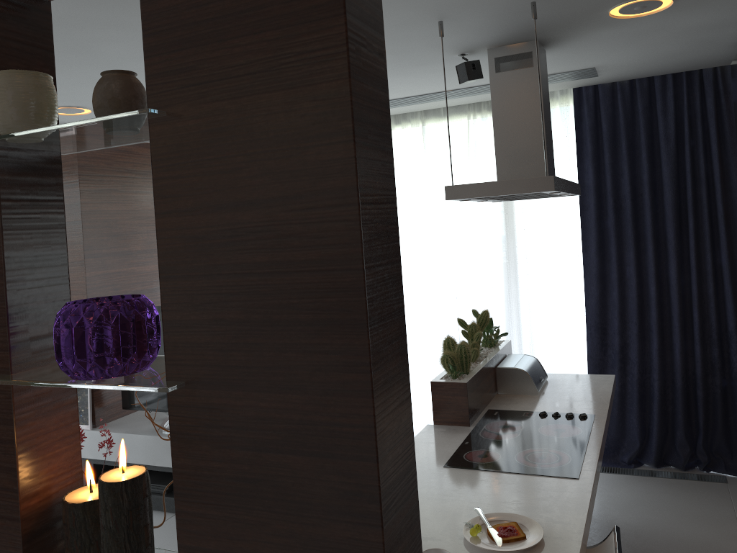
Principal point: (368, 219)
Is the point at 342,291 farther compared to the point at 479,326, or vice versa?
the point at 479,326

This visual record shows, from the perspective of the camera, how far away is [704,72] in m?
4.02

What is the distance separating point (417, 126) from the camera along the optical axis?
4.83 m

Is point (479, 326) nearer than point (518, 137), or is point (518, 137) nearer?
point (518, 137)

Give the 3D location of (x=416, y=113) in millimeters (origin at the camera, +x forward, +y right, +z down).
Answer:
(4833, 364, -808)

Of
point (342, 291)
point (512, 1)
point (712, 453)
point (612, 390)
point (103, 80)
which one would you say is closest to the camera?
point (342, 291)

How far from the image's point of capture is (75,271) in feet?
14.1

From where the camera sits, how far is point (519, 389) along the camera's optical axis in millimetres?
3395

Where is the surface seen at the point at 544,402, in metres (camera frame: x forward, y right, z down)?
(3.23, 0.89, 0.93)

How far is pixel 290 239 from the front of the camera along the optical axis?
696mm

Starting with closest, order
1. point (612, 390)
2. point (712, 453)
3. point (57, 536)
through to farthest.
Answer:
point (57, 536) < point (612, 390) < point (712, 453)

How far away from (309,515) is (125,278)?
14.0 ft

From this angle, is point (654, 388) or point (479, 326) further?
point (654, 388)

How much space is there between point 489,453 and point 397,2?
1.82 metres

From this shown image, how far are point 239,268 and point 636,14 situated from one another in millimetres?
2611

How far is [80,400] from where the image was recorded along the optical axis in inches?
168

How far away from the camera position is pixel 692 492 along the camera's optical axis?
12.4ft

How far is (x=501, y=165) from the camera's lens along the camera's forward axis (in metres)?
3.14

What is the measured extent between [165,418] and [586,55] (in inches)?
140

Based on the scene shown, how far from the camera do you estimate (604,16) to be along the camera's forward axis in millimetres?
2776

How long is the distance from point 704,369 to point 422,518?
2.78 metres

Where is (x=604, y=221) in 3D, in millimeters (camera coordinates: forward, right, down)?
(4310, 1603, 11)

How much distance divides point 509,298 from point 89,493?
393 cm
